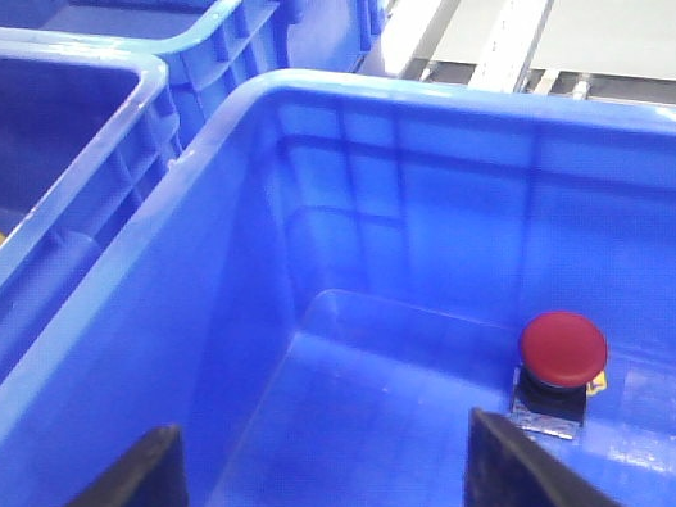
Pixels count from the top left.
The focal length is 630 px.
the red button @ 563,348 lateral offset from jaws (inches): right 4.3
sideways alignment to the blue box @ 213,244 (inches): left 1.8
the blue box @ 213,244 camera depth (inches): 11.2
forward reach from the jaw tips to the red button @ 563,348 (inches): 6.0
